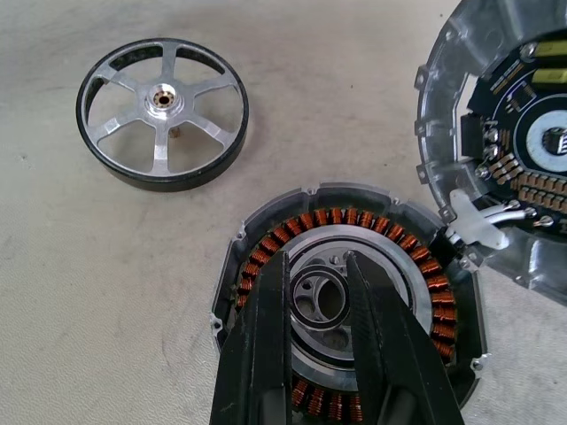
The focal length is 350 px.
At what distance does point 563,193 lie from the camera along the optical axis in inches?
3.14

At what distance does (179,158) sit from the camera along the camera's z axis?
16.7cm

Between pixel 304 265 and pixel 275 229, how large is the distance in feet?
0.055

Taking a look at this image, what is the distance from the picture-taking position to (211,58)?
16.5 centimetres

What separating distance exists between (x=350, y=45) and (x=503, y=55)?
0.152m

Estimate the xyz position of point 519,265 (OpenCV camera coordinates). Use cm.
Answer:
(6.4, 1.4, 9.2)

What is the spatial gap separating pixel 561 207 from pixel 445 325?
0.045 meters

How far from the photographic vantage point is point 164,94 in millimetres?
150

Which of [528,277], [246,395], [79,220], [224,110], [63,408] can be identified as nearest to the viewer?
[246,395]

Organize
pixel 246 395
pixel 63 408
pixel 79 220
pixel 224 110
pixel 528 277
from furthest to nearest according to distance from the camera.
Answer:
pixel 224 110 > pixel 79 220 > pixel 63 408 > pixel 528 277 > pixel 246 395

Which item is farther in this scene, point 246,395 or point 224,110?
point 224,110

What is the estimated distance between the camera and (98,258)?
0.138 meters

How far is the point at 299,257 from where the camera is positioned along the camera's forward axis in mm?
115

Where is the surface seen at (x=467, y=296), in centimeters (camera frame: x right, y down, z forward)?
(5.7, 2.6, 10.5)

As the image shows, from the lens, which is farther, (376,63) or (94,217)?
(376,63)

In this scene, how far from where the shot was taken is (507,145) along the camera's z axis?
9.0 centimetres

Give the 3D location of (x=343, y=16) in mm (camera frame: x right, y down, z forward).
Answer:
(44, -135, 239)

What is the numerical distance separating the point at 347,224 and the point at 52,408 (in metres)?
0.115

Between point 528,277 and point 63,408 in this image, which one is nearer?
point 528,277

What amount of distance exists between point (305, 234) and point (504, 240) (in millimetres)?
59

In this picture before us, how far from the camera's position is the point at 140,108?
14.8 centimetres

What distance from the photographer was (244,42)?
8.72 inches

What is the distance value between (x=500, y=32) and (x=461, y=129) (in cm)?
2.7
